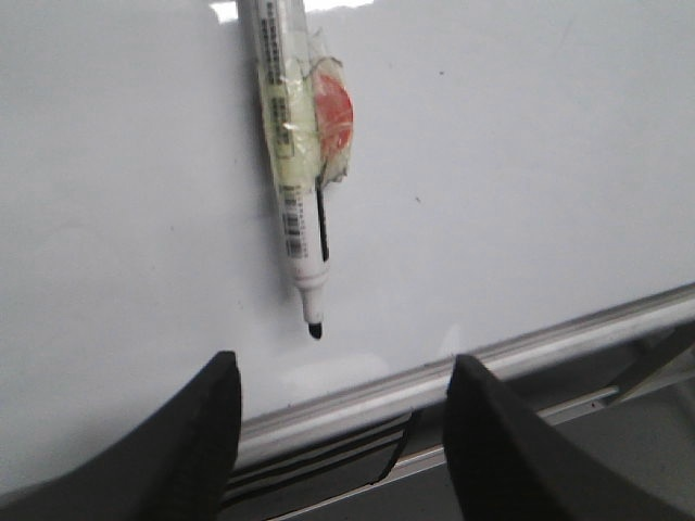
(1) How far is the marker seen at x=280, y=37 from my fingertips?
[1] 49 mm [2] 25 mm [3] 99 mm
Solution: [3] 99 mm
